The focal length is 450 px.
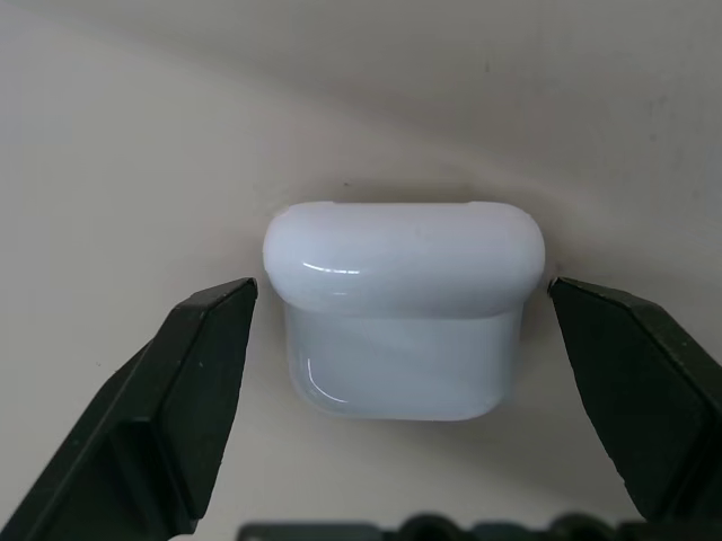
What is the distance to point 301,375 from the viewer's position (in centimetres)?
9.8

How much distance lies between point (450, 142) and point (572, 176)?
27 mm

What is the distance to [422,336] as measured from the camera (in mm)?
89

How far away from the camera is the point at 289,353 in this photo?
3.92 inches

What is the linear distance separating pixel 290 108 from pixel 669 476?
0.315 ft

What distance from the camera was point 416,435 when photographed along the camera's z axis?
9.6cm

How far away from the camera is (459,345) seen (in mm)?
89

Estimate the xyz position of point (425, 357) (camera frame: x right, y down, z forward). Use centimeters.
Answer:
(1.3, 1.8, 9.1)

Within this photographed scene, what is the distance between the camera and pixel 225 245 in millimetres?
106

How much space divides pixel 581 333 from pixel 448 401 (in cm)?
3.1

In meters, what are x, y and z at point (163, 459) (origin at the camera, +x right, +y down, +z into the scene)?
(-0.028, 0.026, 0.062)

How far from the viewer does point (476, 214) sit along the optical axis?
82 millimetres

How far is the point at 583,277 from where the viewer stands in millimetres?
101

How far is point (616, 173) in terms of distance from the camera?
9.4 centimetres

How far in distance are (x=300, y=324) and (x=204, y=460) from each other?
3.2cm

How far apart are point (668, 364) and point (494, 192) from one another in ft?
0.16

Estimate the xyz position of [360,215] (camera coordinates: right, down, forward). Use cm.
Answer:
(0.0, -1.1, 8.4)

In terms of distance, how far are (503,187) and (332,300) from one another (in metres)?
0.05
